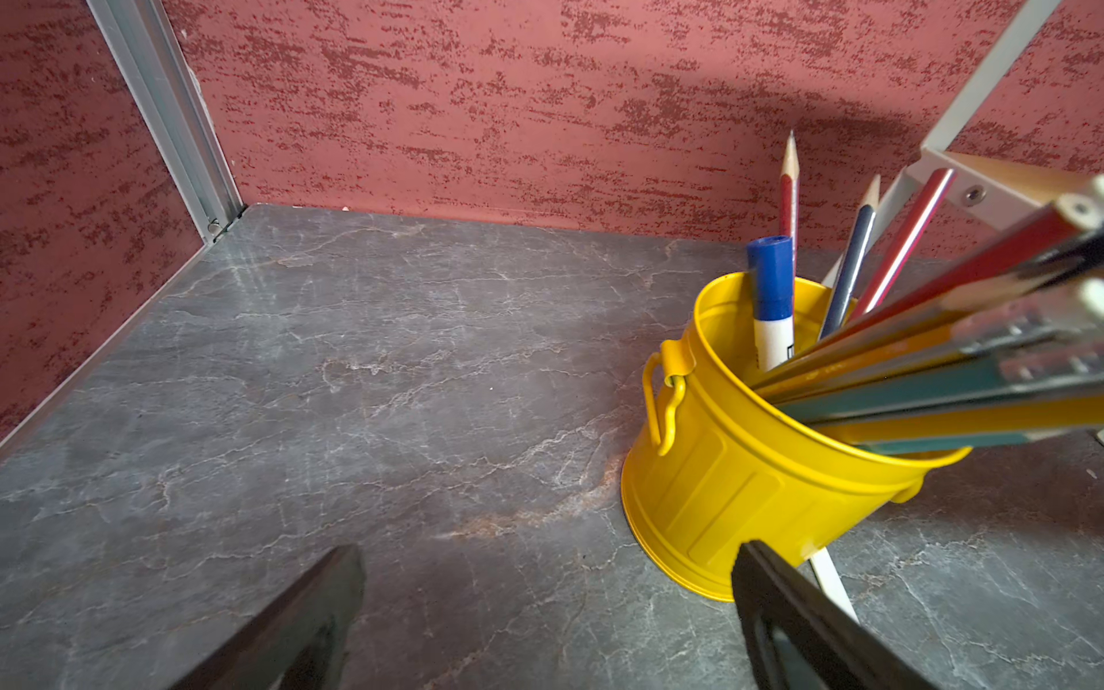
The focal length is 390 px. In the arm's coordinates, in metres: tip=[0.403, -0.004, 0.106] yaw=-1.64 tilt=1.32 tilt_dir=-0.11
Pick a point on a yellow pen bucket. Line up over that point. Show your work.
Yellow pen bucket: pixel (730, 475)
Where the gripper would land: (517, 663)
Offset right in the image ≈ 0.069 m
Offset up in the image ≈ 0.037 m
Image right, in the arm's axes = (cos(yaw), sin(yaw)) = (cos(-1.64), sin(-1.64)) = (-0.069, -0.998)
Image up, in the arm's axes = (-sin(yaw), cos(yaw)) = (0.998, -0.069)
Move = offset right * image right + offset up * image up = 0.069 * (-0.069, -0.998) + 0.037 * (0.998, -0.069) = (0.032, -0.071) m
Goal = tip + move = (0.403, -0.004) + (0.032, -0.071) = (0.435, -0.075) m
Distance to move = sqrt(0.032^2 + (-0.071)^2) = 0.078 m
Already lined up (within 0.02 m)? 0.078 >= 0.02, so no
